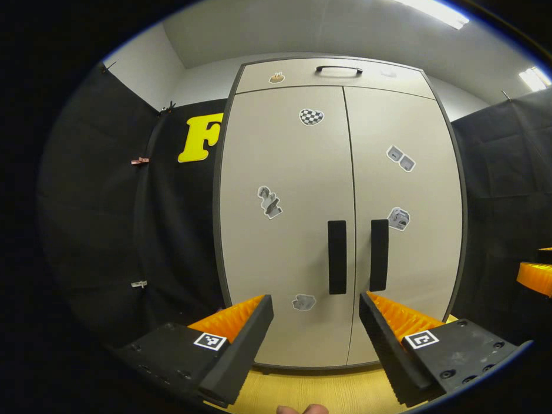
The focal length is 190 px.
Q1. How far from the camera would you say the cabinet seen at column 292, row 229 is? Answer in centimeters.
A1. Depth: 31.0 centimeters.

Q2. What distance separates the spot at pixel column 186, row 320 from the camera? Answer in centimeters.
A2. 81.3 centimeters or so.

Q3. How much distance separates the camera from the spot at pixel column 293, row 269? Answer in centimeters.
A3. I'd estimate 30.5 centimeters.

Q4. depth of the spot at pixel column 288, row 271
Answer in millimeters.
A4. Maybe 307 millimeters.

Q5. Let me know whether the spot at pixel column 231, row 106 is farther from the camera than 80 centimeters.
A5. no

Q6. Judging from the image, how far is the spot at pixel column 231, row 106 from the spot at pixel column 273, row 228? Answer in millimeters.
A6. About 324 millimeters, straight-line.

